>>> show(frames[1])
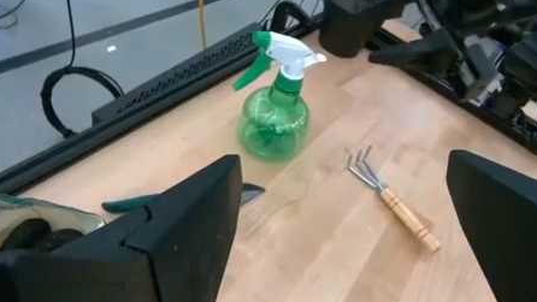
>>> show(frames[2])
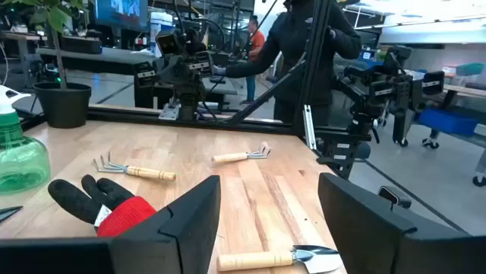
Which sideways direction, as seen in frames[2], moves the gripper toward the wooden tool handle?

left

